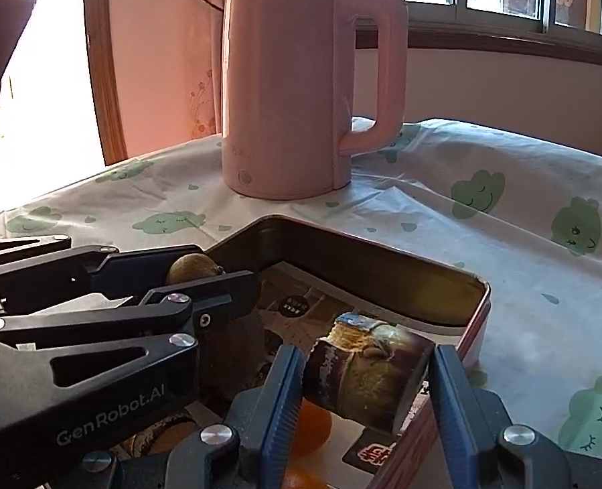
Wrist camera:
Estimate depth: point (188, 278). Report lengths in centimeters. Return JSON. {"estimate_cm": 16.3}
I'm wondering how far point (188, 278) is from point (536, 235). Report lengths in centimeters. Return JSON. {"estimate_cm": 26.8}
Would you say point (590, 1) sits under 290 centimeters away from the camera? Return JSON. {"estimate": true}
